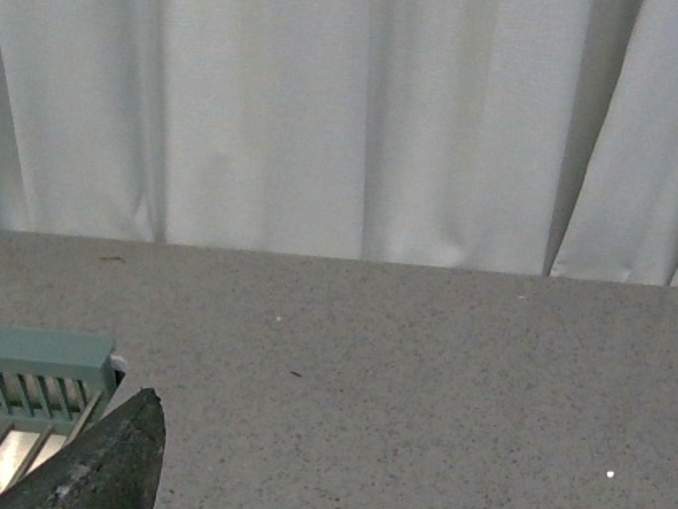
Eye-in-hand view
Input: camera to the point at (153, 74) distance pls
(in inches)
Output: The depth is 23.8 in.
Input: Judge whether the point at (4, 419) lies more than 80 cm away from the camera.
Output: no
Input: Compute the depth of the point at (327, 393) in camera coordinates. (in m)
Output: The depth is 0.496 m.
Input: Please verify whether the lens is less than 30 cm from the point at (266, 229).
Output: no
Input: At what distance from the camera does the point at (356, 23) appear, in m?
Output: About 0.548 m from the camera.
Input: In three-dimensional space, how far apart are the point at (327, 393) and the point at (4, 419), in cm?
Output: That's roughly 25.0 cm.
